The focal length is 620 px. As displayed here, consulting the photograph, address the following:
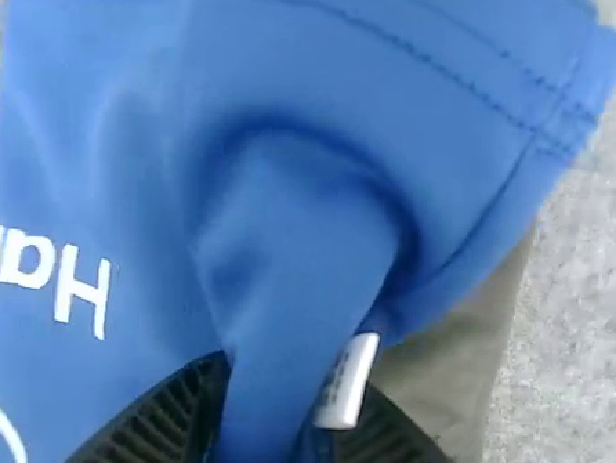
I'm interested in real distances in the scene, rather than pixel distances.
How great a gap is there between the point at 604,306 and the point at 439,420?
70 mm

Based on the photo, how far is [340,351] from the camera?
107 mm

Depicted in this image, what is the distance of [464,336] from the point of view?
0.640 feet

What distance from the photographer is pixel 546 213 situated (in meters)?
0.211

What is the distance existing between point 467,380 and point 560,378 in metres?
0.038

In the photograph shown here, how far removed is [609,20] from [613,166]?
48 mm

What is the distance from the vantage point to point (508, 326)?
204 millimetres

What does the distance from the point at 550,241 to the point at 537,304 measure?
2.2 centimetres

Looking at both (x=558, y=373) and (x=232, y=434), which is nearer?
(x=232, y=434)

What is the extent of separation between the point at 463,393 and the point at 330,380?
10.6 centimetres

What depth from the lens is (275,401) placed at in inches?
4.22

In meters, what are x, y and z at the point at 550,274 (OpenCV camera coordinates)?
(0.082, 0.015, 0.211)

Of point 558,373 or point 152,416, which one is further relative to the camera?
point 558,373

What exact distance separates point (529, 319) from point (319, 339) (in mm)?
129

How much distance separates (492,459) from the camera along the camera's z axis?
212 mm

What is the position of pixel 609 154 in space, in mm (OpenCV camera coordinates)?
(101, -26, 211)

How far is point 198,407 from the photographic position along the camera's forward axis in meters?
0.110

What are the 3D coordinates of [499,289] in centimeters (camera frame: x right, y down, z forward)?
(6.0, 1.8, 19.6)

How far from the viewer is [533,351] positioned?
0.696ft

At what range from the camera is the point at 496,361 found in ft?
0.668
